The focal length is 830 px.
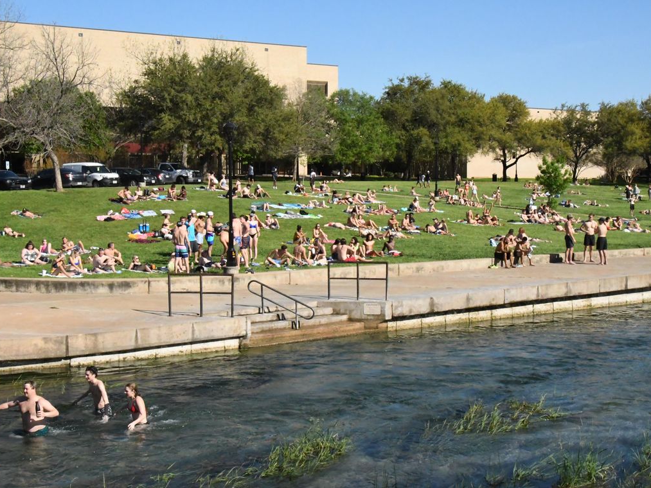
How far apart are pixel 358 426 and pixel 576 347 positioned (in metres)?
7.54

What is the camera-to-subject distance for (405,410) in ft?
44.2

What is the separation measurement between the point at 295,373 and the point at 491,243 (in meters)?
17.0

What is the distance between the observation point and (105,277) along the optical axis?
72.0ft

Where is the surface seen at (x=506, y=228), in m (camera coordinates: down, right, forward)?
(-0.66, 7.86, 36.28)

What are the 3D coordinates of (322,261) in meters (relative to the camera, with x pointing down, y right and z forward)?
(0.51, -0.08, 25.00)

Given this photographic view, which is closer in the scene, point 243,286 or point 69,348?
point 69,348

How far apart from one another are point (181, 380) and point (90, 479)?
4.50m

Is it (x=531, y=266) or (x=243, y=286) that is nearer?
(x=243, y=286)

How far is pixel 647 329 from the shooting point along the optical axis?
66.9 ft

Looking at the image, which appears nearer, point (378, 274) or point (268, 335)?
point (268, 335)

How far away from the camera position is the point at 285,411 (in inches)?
522

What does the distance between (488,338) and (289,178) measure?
60713mm

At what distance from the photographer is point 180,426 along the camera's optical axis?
492 inches

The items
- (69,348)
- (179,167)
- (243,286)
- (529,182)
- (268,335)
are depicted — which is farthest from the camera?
(529,182)

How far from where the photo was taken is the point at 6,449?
11.5m

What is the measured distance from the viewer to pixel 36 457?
11183 millimetres

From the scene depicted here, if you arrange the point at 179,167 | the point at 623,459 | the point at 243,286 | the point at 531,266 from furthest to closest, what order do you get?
the point at 179,167
the point at 531,266
the point at 243,286
the point at 623,459

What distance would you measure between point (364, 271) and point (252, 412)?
10.4 meters

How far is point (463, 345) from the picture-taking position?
1846 cm

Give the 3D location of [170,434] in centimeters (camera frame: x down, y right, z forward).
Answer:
(279, -227, 1216)

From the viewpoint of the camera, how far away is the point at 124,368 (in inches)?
606

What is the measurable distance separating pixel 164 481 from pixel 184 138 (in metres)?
48.2
